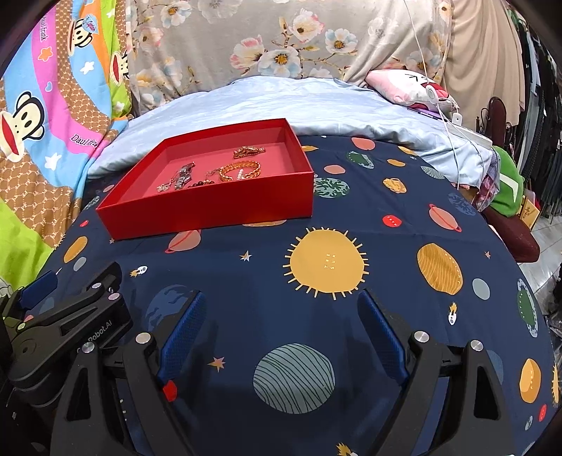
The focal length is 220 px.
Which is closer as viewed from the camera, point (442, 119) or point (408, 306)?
point (408, 306)

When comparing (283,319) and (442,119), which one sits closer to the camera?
(283,319)

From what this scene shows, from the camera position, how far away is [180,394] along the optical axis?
0.101 meters

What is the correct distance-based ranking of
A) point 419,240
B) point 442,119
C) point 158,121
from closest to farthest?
1. point 419,240
2. point 442,119
3. point 158,121

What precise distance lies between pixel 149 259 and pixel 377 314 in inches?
7.92

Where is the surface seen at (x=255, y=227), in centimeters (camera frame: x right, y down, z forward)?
(-2.6, -0.8, 20.9)

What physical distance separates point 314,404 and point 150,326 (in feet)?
0.429

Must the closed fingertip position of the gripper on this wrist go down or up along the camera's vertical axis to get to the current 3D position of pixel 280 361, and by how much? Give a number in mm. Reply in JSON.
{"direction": "down", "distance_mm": 42}

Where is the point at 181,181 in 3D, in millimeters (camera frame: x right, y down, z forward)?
(-148, -80, 287)

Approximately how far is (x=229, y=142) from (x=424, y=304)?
0.388 metres

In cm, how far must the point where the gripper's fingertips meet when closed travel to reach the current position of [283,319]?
2.4

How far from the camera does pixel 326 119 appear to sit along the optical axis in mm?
412

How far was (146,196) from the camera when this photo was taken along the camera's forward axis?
0.177 m

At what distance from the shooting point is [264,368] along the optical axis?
0.117 m

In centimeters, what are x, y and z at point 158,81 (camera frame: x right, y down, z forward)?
(-66.8, -83.6, 80.4)

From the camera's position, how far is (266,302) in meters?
0.153

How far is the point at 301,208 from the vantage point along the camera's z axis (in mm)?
207

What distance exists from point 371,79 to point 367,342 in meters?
1.167

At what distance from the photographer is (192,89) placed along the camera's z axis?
901 mm

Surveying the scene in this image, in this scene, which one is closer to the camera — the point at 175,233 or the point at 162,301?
the point at 162,301

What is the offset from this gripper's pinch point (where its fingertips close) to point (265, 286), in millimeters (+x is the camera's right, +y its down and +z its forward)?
(-14, 2, 34)

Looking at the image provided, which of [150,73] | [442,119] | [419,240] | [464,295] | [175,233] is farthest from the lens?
[150,73]

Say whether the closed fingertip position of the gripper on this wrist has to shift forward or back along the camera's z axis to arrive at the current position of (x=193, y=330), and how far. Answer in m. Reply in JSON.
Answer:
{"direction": "back", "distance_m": 0.034}

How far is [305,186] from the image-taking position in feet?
0.623

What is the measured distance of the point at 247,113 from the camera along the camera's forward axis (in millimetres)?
473

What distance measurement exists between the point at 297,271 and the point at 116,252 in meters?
0.204

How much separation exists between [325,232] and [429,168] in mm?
278
